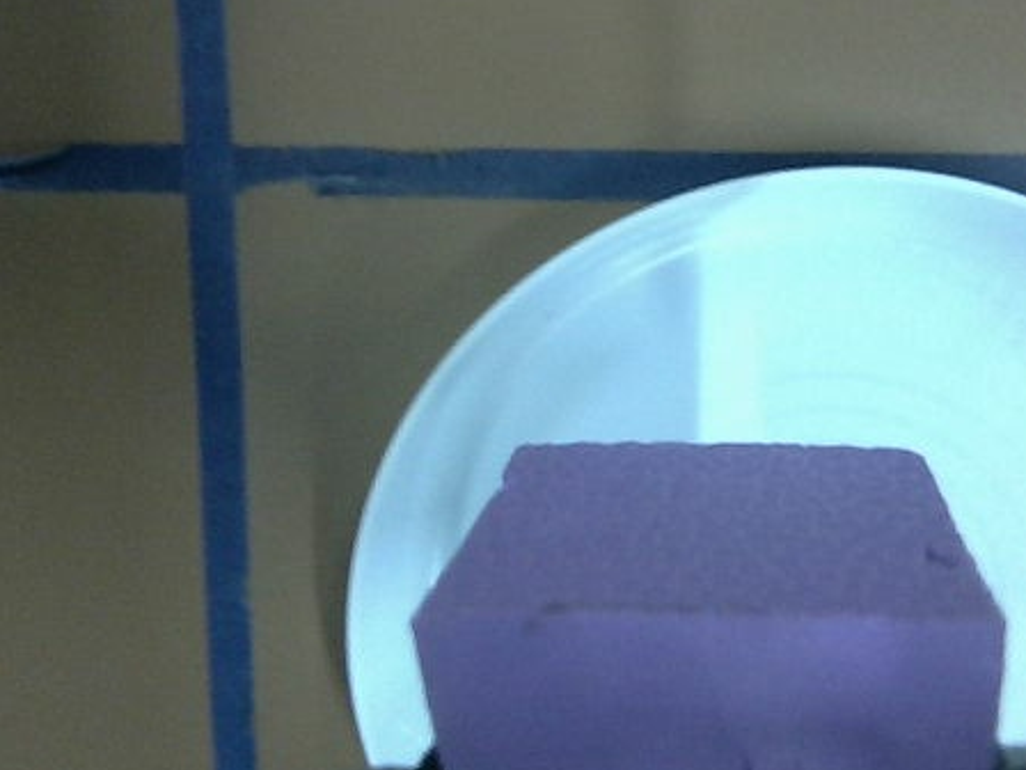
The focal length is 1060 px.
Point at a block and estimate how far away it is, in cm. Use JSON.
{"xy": [695, 651], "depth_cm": 10.9}
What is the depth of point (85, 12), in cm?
21.5
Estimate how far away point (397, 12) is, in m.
0.21
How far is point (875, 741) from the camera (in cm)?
11.0
